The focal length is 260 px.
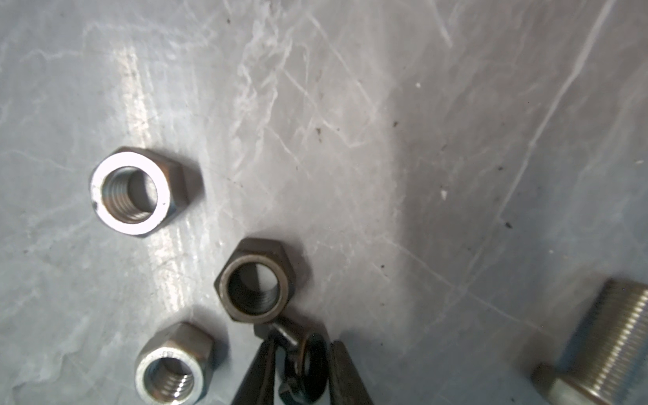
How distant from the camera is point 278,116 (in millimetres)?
88

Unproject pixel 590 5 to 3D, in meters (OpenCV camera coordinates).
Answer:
(0.086, -0.060, 0.094)

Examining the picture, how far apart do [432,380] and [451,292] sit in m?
0.035

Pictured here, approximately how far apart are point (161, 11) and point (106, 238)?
0.242 feet

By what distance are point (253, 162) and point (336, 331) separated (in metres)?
0.067

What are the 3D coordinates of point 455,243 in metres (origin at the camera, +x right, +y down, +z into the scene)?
(0.047, 0.014, 0.101)

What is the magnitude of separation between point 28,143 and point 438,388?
172mm

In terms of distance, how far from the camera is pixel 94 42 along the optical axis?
79 mm

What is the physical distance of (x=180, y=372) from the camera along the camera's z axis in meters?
0.095

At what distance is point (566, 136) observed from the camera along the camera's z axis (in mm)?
100

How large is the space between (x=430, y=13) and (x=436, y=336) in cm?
10.8

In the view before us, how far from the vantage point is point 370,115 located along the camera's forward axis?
91 millimetres

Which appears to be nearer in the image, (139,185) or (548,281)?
(139,185)

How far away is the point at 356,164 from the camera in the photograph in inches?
3.67

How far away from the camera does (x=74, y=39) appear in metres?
0.078

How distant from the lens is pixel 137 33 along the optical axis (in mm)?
80

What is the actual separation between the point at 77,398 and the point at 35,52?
118 mm

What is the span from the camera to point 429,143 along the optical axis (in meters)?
0.095

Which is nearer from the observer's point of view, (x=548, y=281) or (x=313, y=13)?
(x=313, y=13)

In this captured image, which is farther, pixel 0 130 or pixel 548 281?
pixel 548 281

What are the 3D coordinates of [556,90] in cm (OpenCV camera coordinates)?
(7.8, -3.5, 9.7)
